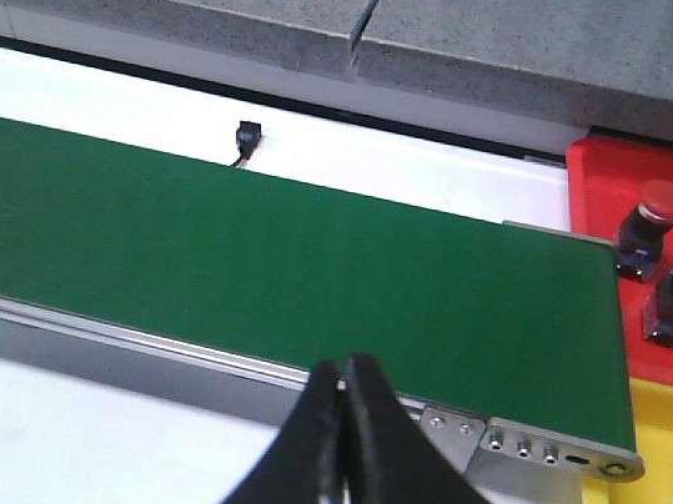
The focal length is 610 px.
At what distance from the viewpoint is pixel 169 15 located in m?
0.559

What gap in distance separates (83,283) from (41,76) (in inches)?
13.55

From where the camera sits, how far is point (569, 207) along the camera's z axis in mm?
499

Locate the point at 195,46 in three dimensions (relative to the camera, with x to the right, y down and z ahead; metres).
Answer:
(-0.135, -0.197, 0.588)

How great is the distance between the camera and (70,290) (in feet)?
1.184

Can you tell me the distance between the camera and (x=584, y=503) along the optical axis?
13.03 inches

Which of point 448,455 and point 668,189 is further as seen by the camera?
point 668,189

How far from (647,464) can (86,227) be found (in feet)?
1.239

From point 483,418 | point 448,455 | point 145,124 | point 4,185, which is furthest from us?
point 145,124

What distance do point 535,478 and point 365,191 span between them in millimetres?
267

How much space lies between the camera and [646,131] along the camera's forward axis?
1.673ft

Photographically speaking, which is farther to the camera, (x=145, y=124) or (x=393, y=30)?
(x=145, y=124)

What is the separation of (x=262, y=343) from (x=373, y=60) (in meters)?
0.299

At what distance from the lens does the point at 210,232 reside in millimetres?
397

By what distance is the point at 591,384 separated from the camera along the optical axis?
1.099ft

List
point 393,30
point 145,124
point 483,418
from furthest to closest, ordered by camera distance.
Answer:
point 145,124
point 393,30
point 483,418

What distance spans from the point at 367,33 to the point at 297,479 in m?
0.503

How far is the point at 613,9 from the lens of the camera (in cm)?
58.8

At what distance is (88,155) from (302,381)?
9.20 inches

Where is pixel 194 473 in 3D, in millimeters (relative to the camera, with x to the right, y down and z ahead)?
(-83, 129, 362)

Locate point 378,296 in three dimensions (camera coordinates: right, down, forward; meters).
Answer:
(0.026, 0.027, 0.369)

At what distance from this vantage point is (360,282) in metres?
0.376

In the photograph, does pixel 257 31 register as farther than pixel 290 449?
Yes
